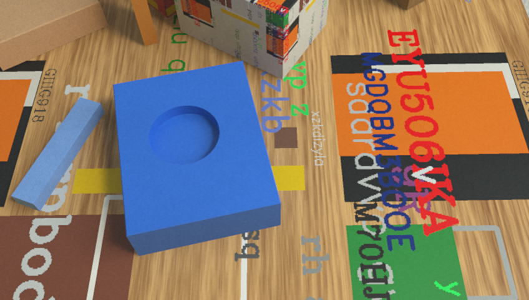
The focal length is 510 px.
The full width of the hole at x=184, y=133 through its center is 0.039 meters.
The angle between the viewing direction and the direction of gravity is 32°.
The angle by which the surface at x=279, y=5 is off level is 0°.
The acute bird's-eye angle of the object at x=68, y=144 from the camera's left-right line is 70°.
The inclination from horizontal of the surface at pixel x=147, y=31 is 90°.
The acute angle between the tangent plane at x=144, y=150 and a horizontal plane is 0°.
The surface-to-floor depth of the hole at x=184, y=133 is 0.008 meters.
